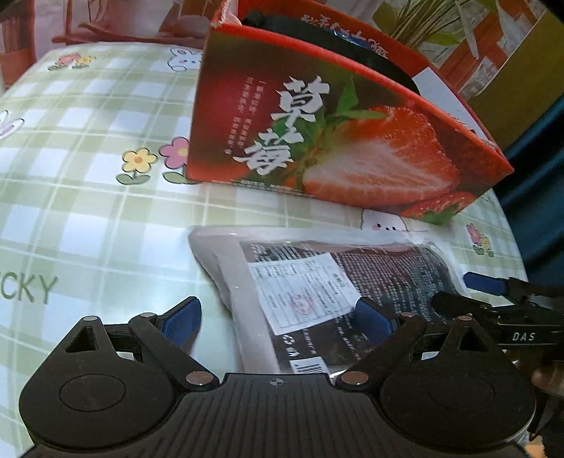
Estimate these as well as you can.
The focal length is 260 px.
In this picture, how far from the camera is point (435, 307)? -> 7.1 inches
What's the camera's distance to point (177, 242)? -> 6.7 inches
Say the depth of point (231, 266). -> 6.6 inches
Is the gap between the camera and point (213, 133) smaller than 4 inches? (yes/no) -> No
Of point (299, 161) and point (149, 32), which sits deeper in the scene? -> Point (149, 32)
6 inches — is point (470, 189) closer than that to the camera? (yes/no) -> No
